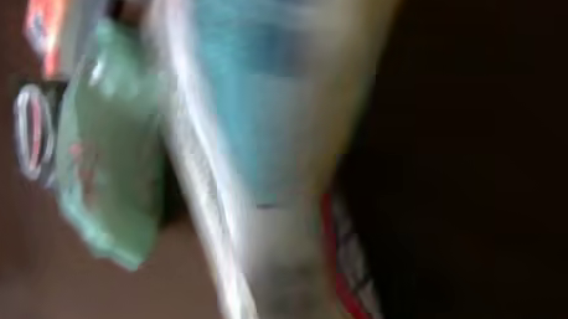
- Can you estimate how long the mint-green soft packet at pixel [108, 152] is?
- 0.110m
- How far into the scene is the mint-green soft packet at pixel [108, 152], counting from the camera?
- 0.184m
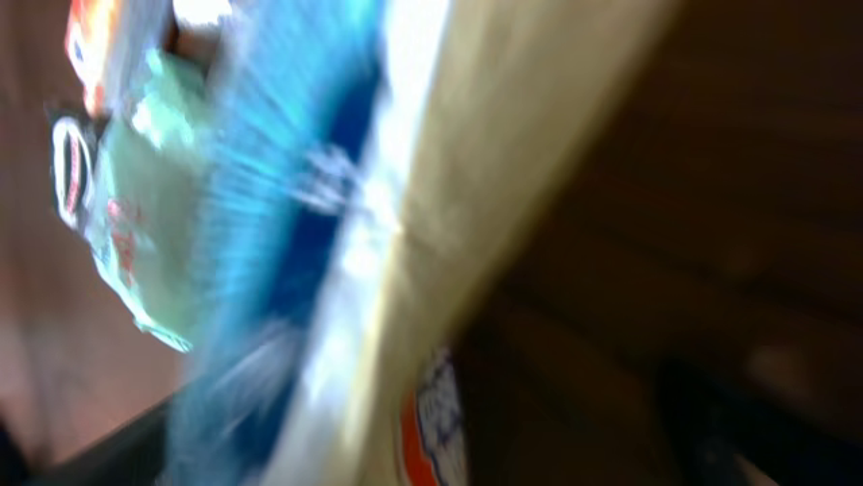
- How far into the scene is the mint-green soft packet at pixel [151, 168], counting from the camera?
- 0.160m
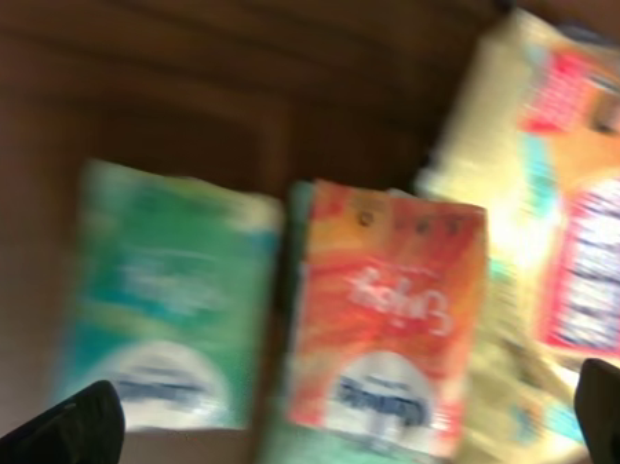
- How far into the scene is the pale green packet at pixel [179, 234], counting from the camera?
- 0.128m
